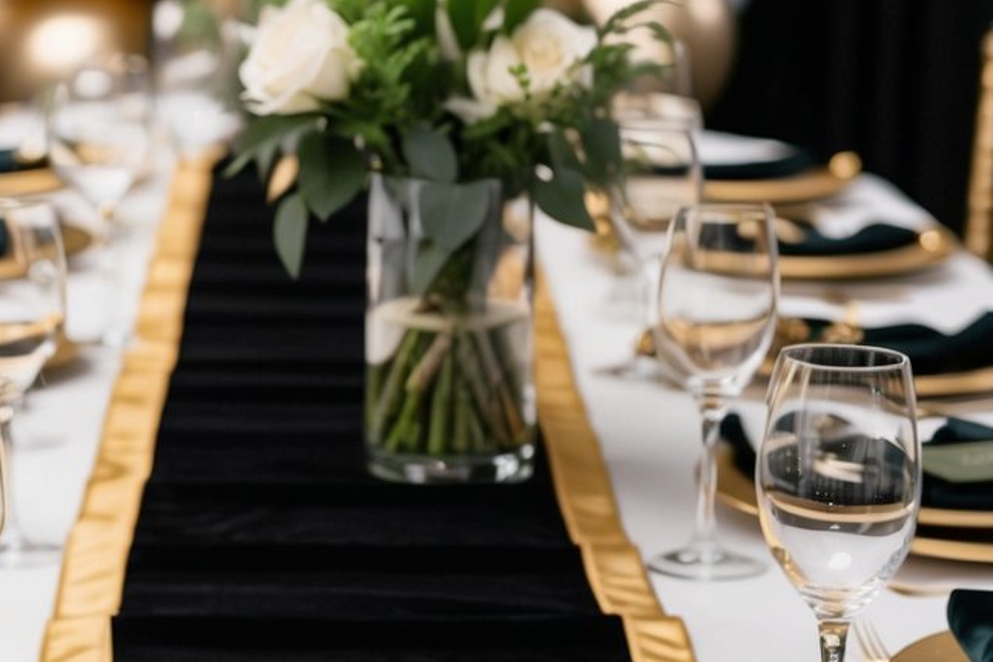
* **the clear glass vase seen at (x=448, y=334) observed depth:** 2.36 m.
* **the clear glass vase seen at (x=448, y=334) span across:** 0.11 m.
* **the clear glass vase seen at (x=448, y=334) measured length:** 0.19 m.
